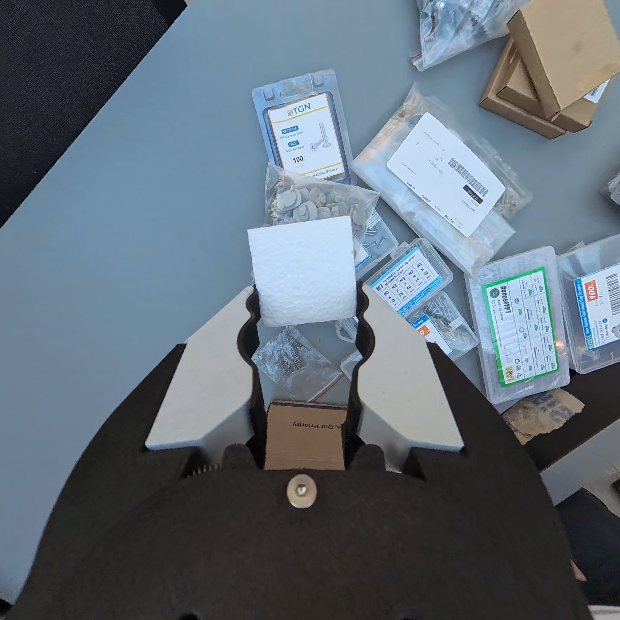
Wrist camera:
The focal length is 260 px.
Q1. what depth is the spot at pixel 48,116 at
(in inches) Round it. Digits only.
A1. 13

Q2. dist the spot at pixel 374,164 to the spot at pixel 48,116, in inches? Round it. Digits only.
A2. 16

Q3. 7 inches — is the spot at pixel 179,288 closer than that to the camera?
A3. No

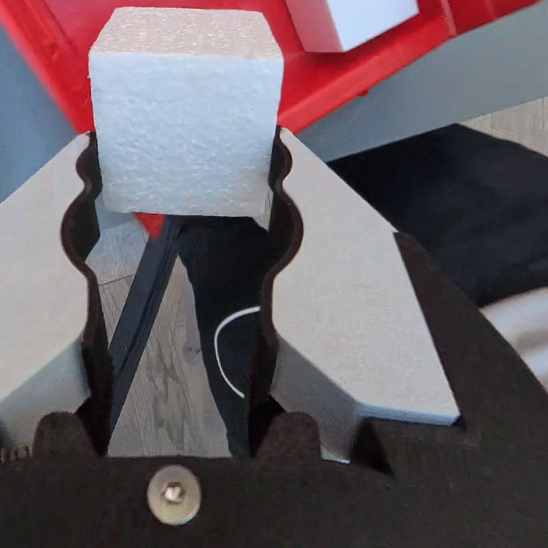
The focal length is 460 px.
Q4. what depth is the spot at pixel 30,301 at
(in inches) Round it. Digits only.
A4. 3

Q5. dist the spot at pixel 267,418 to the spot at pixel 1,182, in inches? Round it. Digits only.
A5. 8

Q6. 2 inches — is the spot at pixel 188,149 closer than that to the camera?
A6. No

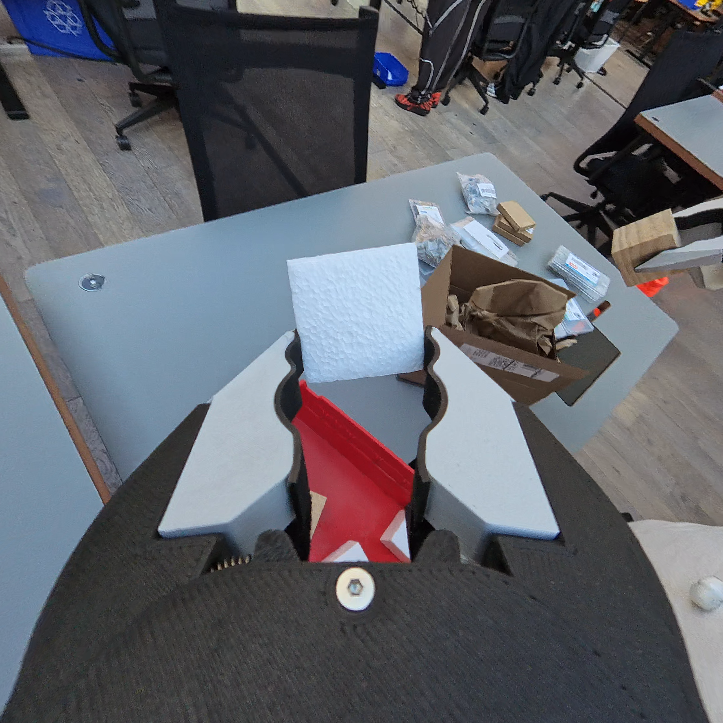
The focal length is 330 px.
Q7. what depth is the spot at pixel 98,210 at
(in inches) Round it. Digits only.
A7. 58

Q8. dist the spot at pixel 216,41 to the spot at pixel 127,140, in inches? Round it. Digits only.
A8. 60

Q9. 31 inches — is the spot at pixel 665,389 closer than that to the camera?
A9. No

